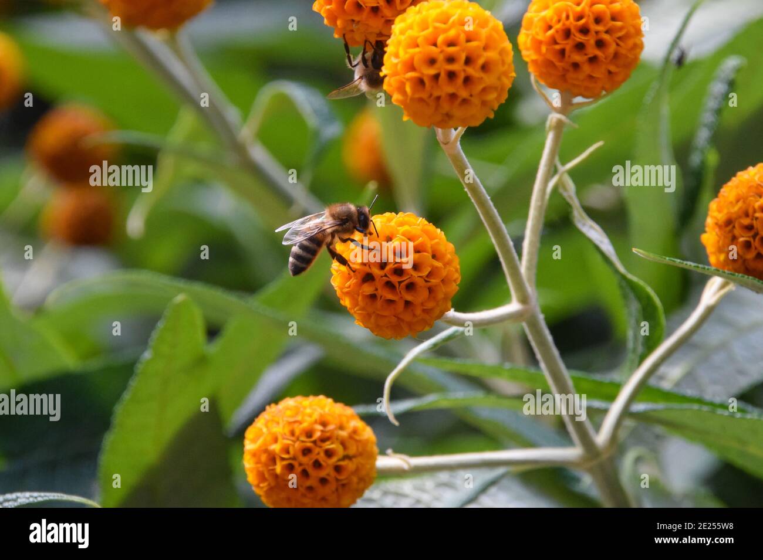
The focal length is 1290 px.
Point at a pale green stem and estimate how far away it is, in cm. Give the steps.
Location: (526, 295)
Edge pixels: (462, 131), (608, 503)
Span in pixels = sqrt((608 - 462)^2 + (503 - 131)^2) = 400 px
Physical span: about 5.2 cm
Depth = focal length * physical span / span in pixels = 1290 * 5.2 / 400 = 16.8 cm
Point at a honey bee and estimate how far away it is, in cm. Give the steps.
Location: (325, 234)
Edge pixels: (289, 254), (378, 196)
Span in pixels = sqrt((378 - 289)^2 + (254 - 196)^2) = 106 px
Physical span: about 1.5 cm
Depth = focal length * physical span / span in pixels = 1290 * 1.5 / 106 = 18.3 cm
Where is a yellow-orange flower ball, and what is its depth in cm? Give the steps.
Location: (309, 455)
Edge pixels: (243, 452), (376, 456)
Span in pixels = sqrt((376 - 243)^2 + (456 - 452)^2) = 133 px
Physical span: about 1.7 cm
Depth = focal length * physical span / span in pixels = 1290 * 1.7 / 133 = 16.5 cm
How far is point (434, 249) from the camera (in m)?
0.16
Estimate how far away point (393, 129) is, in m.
0.25
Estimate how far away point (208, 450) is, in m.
0.21
